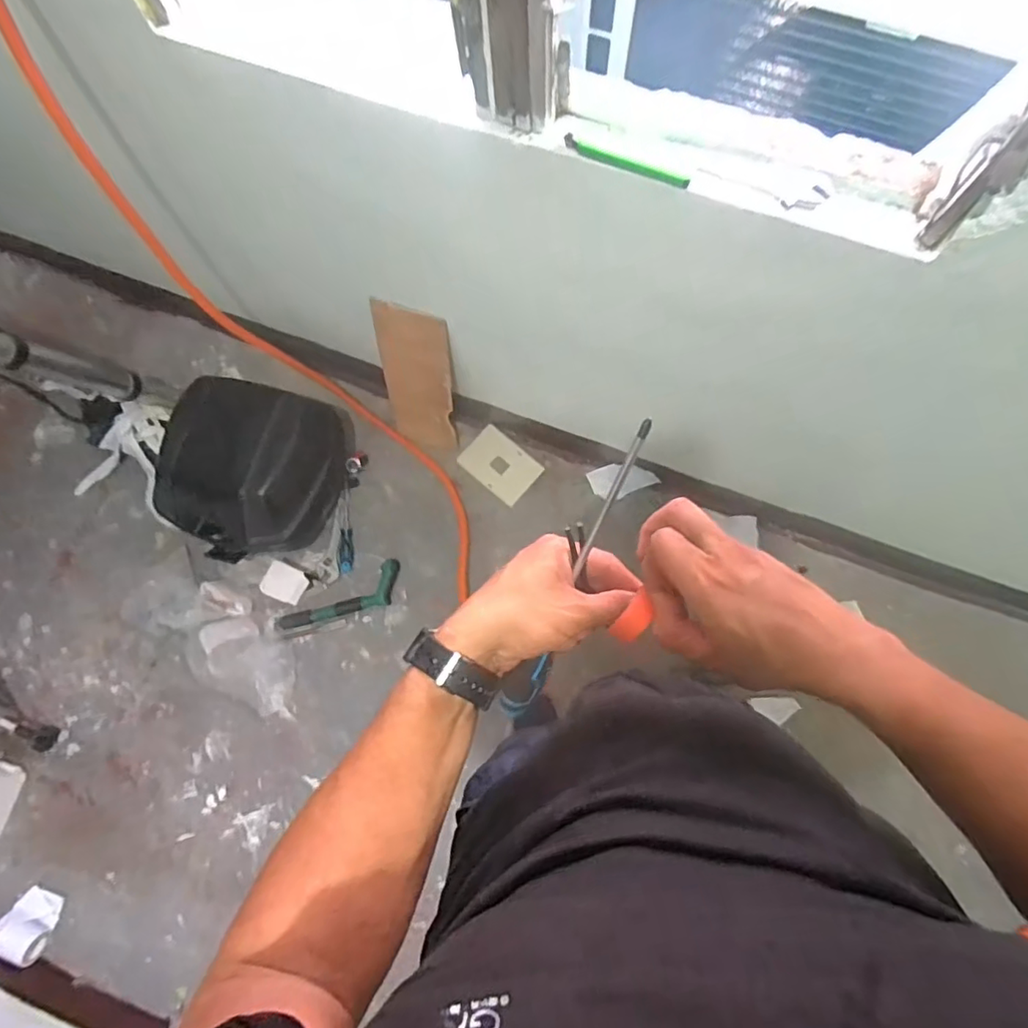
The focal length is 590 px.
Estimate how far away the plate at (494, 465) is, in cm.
158.3
